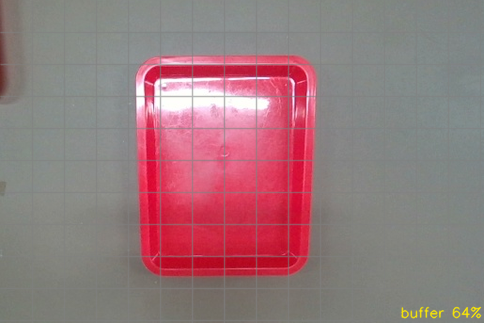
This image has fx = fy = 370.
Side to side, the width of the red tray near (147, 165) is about 26.2 cm.
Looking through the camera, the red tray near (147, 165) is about 55.2 cm away.
